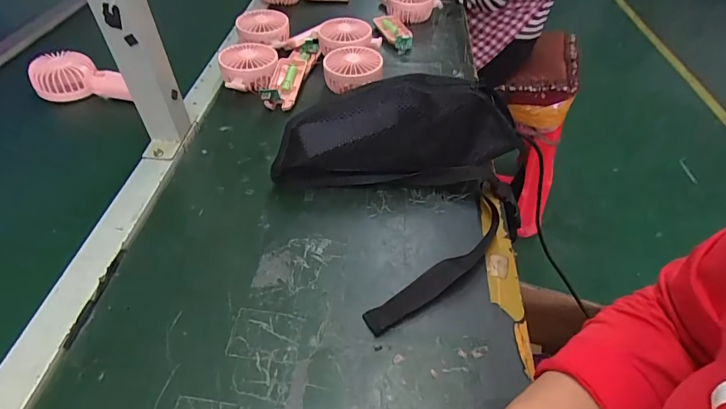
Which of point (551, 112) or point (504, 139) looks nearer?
point (504, 139)

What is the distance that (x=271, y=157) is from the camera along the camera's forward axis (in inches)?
20.52

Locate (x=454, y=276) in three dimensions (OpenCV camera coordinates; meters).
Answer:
(0.085, 0.067, 0.381)

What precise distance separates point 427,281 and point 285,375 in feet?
0.487

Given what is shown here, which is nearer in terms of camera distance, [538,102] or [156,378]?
[156,378]

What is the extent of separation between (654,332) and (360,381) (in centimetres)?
22.3

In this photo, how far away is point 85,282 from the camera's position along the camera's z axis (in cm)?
38.2

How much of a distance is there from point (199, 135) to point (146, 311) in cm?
26.0

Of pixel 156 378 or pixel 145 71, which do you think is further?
pixel 145 71

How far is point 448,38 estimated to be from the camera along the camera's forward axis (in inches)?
28.96

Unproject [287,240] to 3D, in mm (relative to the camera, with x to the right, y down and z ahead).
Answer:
(-80, 38, 432)

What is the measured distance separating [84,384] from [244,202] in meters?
0.224

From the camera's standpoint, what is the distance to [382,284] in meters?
0.397

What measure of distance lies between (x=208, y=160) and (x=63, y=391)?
287 millimetres

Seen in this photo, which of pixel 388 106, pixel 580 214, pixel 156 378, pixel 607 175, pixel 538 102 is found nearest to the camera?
pixel 156 378

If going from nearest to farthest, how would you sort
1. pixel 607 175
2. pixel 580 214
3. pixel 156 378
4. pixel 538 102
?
pixel 156 378, pixel 538 102, pixel 580 214, pixel 607 175

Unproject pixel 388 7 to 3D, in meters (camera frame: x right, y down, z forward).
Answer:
(0.047, -0.359, 0.749)

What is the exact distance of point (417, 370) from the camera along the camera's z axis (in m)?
0.339

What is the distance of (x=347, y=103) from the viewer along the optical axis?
0.441 metres

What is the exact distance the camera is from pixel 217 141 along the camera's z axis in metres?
0.539

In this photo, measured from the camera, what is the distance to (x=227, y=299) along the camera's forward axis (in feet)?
1.267

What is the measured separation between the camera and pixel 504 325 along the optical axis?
1.199ft

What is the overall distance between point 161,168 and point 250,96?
0.545 feet
